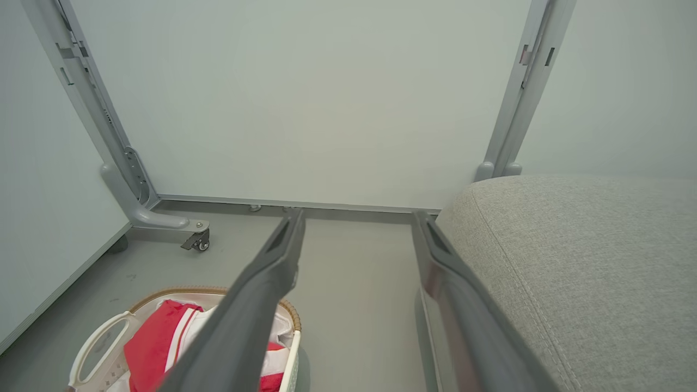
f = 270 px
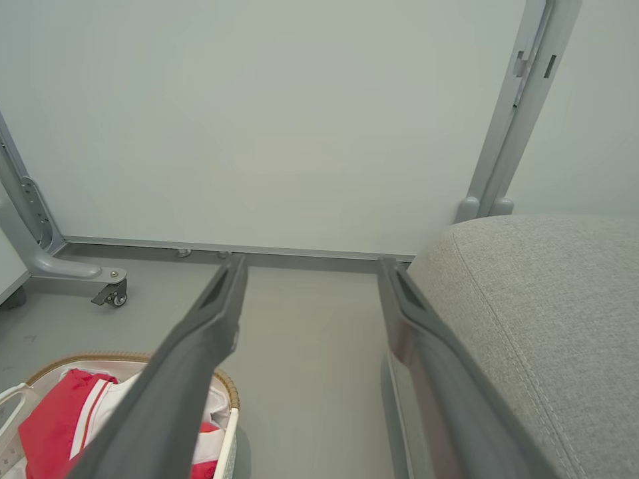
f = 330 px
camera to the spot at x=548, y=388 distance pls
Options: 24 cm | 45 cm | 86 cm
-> 24 cm
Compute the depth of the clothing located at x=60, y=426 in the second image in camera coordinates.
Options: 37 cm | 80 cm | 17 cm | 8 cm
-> 37 cm
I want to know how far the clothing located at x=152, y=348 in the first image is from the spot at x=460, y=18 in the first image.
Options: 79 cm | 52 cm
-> 79 cm
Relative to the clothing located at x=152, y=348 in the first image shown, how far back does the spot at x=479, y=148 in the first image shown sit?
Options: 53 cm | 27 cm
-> 27 cm
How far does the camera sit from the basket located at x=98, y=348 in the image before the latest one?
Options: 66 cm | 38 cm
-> 38 cm
